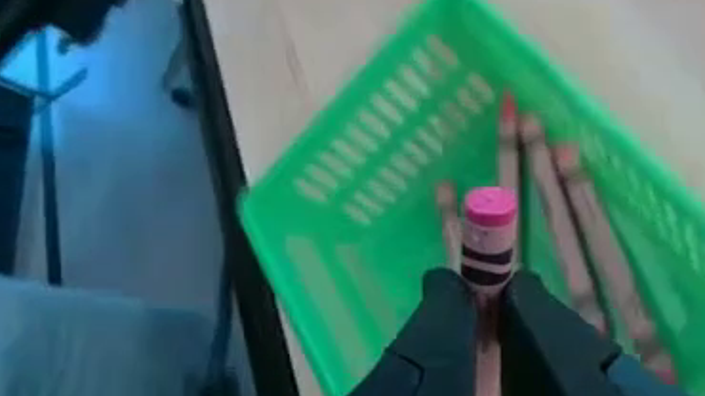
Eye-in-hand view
The green tray at x=370, y=138 appears at a camera distance of 22.4 cm.
The distance between the lens and the pink-tipped crayon at x=486, y=233 is 9.5 cm.
From where the picture was taken, point x=10, y=166 is about 220.5 cm away.
The camera is separated from point x=214, y=71 by 36.3 cm.
The distance between the lens and point x=44, y=113 is 221.9 cm.
Behind point x=343, y=71, at a greater camera distance, sits point x=63, y=238, by 162.6 cm.
